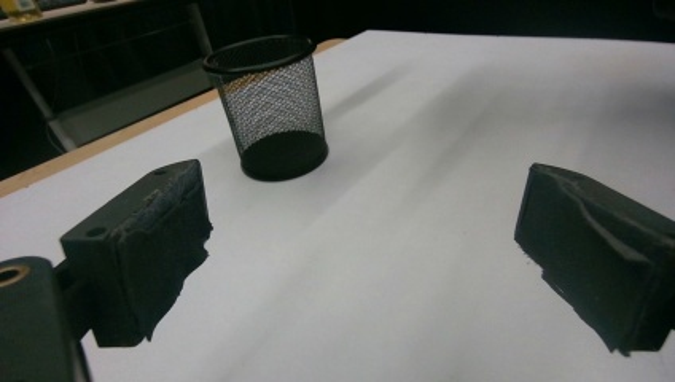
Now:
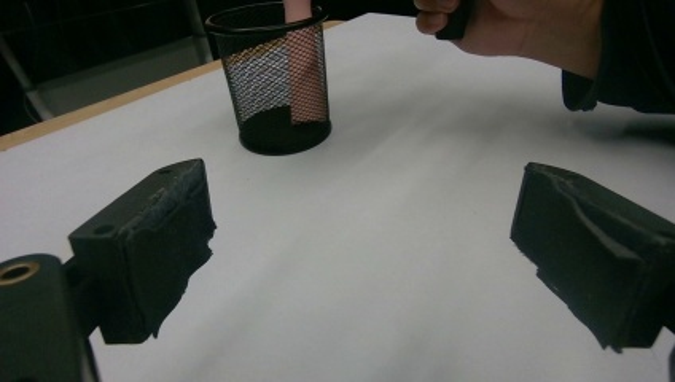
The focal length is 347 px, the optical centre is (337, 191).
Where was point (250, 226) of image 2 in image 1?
[251, 252]
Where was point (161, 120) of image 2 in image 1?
[169, 149]
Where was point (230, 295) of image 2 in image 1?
[231, 321]
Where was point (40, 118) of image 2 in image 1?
[64, 149]
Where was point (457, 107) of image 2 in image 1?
[453, 122]
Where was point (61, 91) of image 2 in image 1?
[80, 119]
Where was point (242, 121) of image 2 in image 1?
[243, 150]
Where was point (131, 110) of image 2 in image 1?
[141, 141]
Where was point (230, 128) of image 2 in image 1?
[231, 157]
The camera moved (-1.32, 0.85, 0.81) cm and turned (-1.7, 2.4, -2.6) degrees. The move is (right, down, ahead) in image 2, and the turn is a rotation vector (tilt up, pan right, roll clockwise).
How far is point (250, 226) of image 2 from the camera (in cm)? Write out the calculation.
In image 1: (251, 252)
Lens distortion: small
With the camera's turn undone = (251, 252) rotated by (1.7, -2.4, 2.6) degrees = (233, 238)
Parallax in x = 233 - 250 = -17 px
Pixels from centre = 233 - 337 = -104 px
Depth = (focal length * move right - pixels from centre * move ahead) / parallax = (347 * (-1.32) - (-104) * 0.81) / (-17) = (-458.04 - (-84.24)) / (-17) = -373.8 / (-17) = 22.0 cm
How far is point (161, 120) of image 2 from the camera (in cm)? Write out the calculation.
In image 1: (169, 149)
Lens distortion: small
With the camera's turn undone = (169, 149) rotated by (1.7, -2.4, 2.6) degrees = (152, 129)
Parallax in x = 152 - 161 = -9 px, too small to triangulate
Depth by eye ~ 35.5 cm
